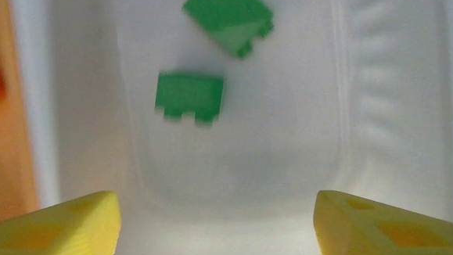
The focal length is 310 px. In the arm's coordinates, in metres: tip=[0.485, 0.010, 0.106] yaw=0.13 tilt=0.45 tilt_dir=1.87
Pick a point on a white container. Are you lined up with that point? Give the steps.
White container: pixel (289, 137)
Going straight down, the gripper lands at: (227, 149)
Offset right in the picture: about 0.035 m
Offset up in the picture: about 0.007 m
Picture right, in the arm's axes = (cos(yaw), sin(yaw)) = (cos(0.13), sin(0.13)) = (0.992, 0.130)
Picture up, in the arm's axes = (-sin(yaw), cos(yaw)) = (-0.130, 0.992)
Move = offset right * picture right + offset up * picture up = 0.035 * (0.992, 0.130) + 0.007 * (-0.130, 0.992) = (0.034, 0.011) m
New position = tip + move = (0.485, 0.010) + (0.034, 0.011) = (0.519, 0.021) m
Length of the move = sqrt(0.034^2 + 0.011^2) = 0.036 m
Lined up (within 0.02 m)? 0.036 >= 0.02, so no
